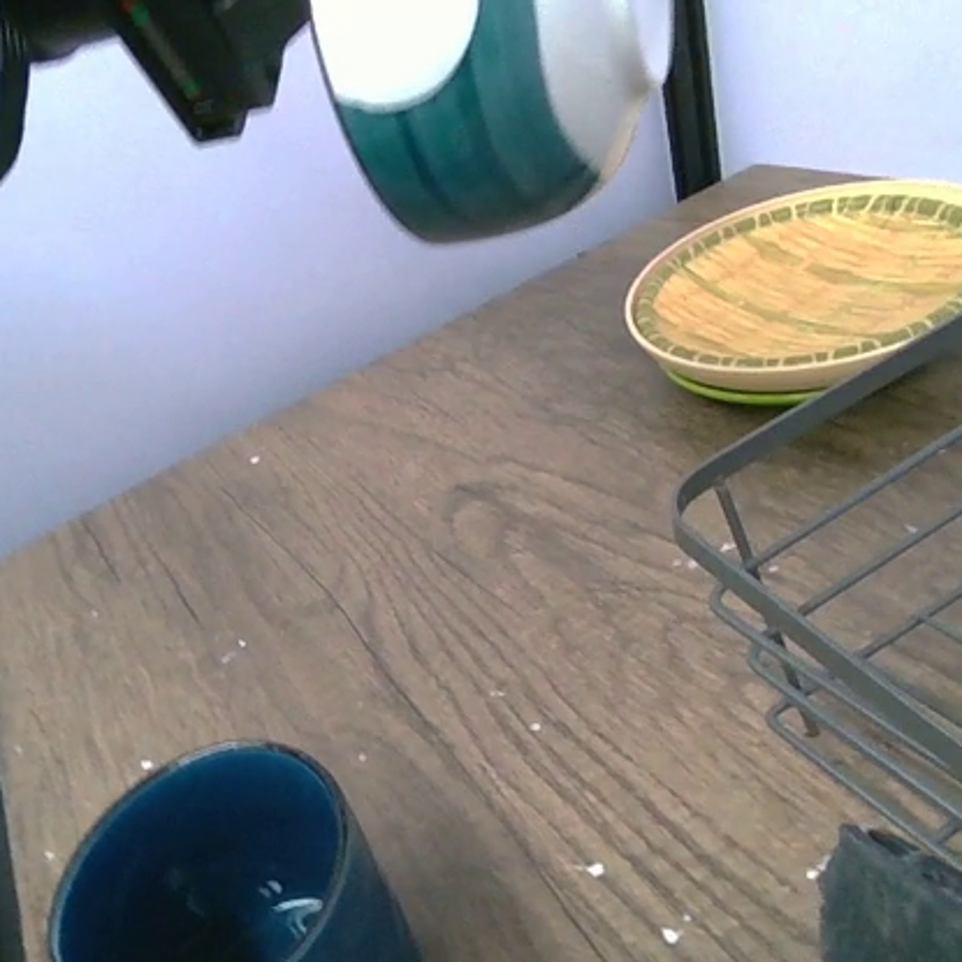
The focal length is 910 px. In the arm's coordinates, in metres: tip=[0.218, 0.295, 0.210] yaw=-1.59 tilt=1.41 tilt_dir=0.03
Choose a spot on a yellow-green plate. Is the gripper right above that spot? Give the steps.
Yellow-green plate: at (726, 376)
Going straight down, the gripper lands: below the image
Gap right in the image ≈ 0.125 m
Gap up in the image ≈ 0.364 m
Image right, in the arm's axes = (cos(yaw), sin(yaw)) = (cos(-1.59), sin(-1.59)) = (-0.019, -1.000)
Image up, in the arm's axes = (-sin(yaw), cos(yaw)) = (1.000, -0.019)
Move = gap right × image right + gap up × image up = 0.125 × (-0.019, -1.000) + 0.364 × (1.000, -0.019) = (0.362, -0.132) m
Goal = tip + move = (0.218, 0.295) + (0.362, -0.132) = (0.580, 0.163) m
Length of the move = √(0.362² + (-0.132)²) = 0.385 m
Lined up (within 0.02 m)? 0.385 ≥ 0.02, so no
